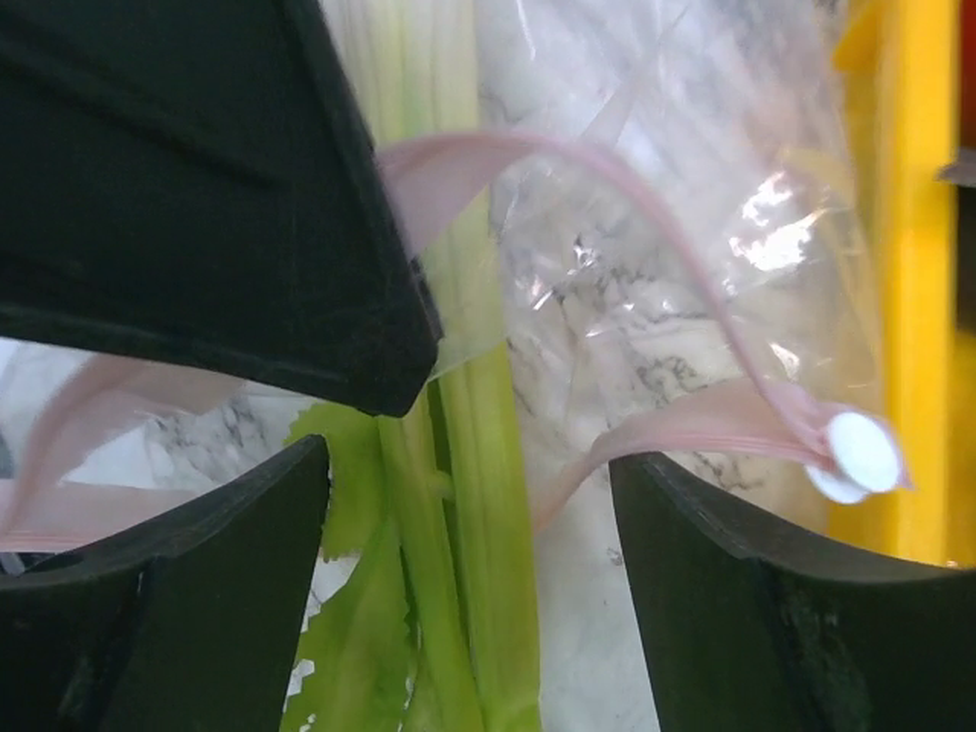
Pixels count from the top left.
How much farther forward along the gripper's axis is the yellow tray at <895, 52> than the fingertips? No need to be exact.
Around 6 cm
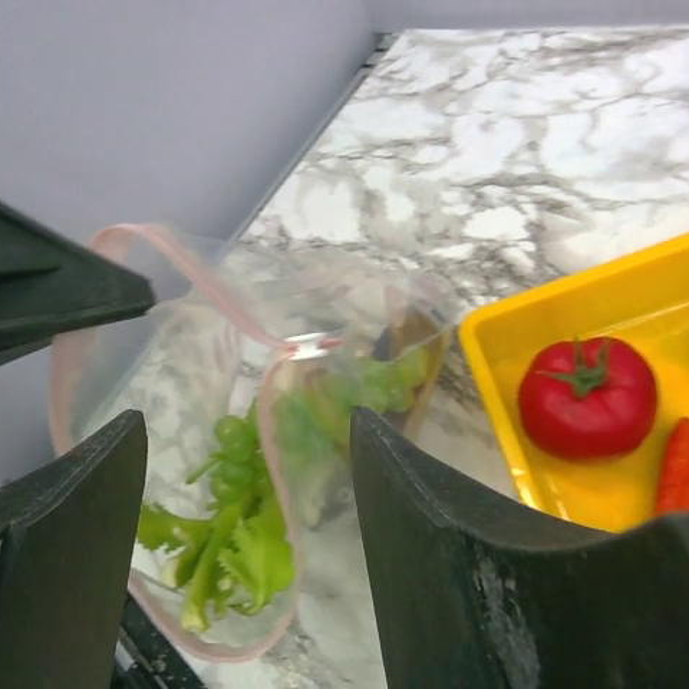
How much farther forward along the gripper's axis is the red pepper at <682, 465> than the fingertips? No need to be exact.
Around 8 cm
